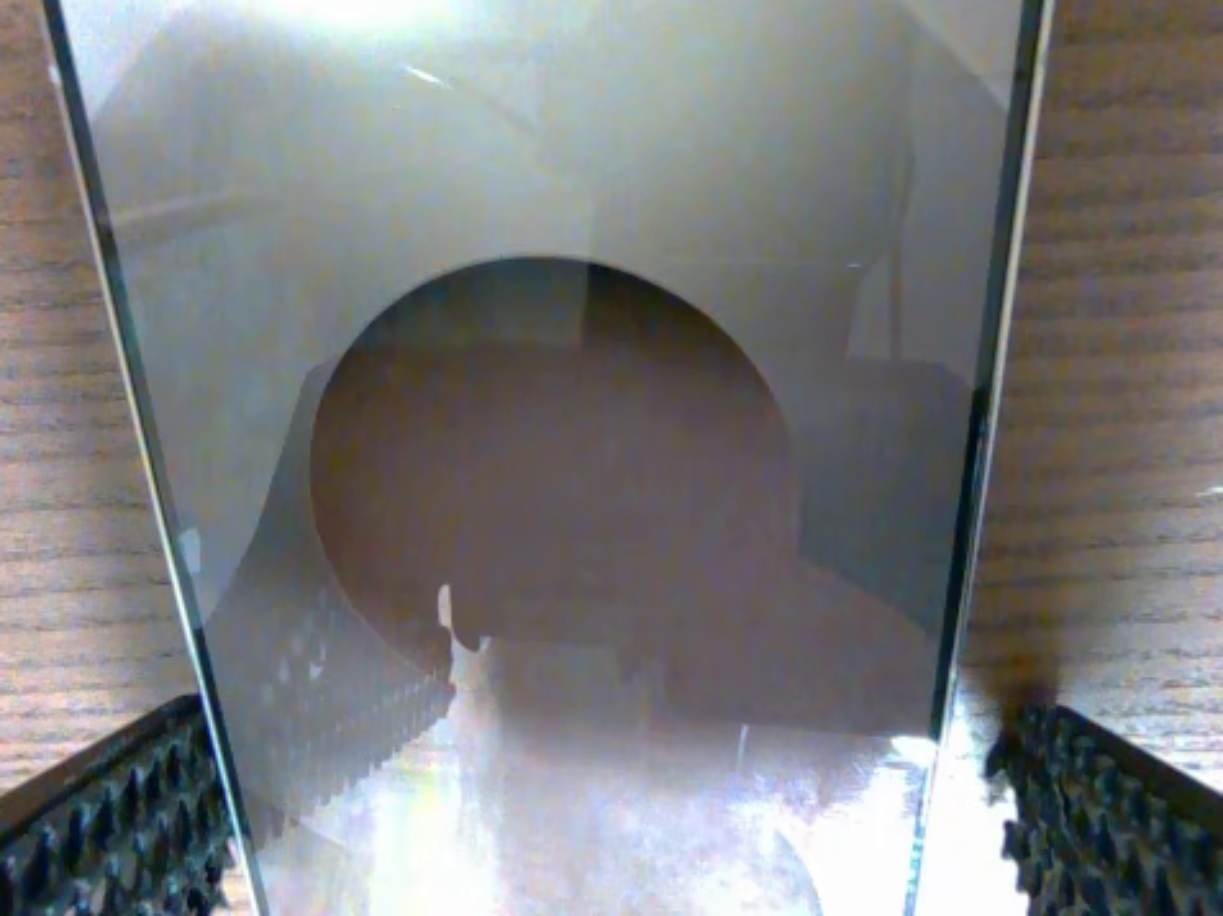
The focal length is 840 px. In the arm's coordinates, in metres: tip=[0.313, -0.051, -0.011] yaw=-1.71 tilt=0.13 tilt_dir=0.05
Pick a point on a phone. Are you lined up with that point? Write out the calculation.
Phone: at (562, 378)
Going straight down, the gripper lands at: (637, 746)
Gap right in the picture ≈ -0.007 m
Gap up in the picture ≈ 0.043 m
Picture right, in the arm's axes = (cos(yaw), sin(yaw)) = (cos(-1.71), sin(-1.71)) = (-0.139, -0.990)
Picture up, in the arm's axes = (-sin(yaw), cos(yaw)) = (0.990, -0.139)
Move = gap right × picture right + gap up × picture up = -0.007 × (-0.139, -0.990) + 0.043 × (0.990, -0.139) = (0.044, 0.001) m
Goal = tip + move = (0.313, -0.051) + (0.044, 0.001) = (0.357, -0.050) m
Length of the move = √(0.044² + 0.001²) = 0.044 m
Lined up (within 0.02 m)? 0.044 ≥ 0.02, so no
